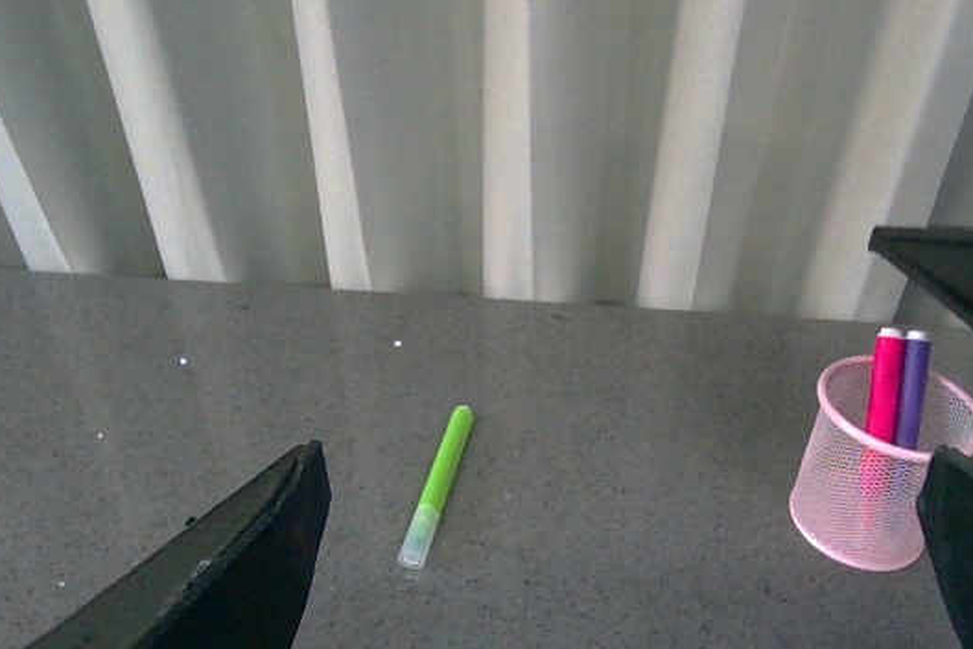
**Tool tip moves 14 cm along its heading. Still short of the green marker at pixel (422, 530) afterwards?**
Yes.

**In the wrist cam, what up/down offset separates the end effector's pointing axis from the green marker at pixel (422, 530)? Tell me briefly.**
25.8 cm down relative to the gripper axis.

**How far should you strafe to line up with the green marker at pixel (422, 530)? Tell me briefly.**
Just about 8.4 cm left.

